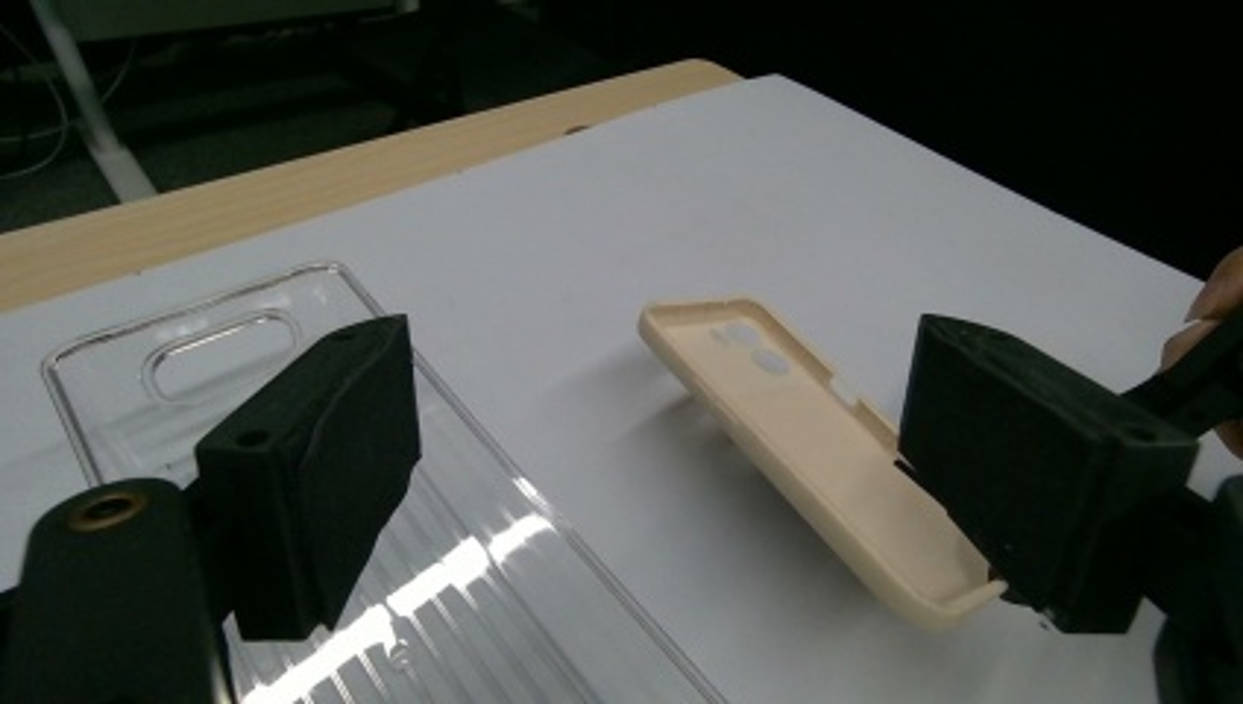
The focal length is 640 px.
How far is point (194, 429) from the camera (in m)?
0.272
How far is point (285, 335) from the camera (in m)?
0.317
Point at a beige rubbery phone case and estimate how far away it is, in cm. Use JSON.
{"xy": [813, 435], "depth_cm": 26.9}
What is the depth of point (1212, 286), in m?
0.196
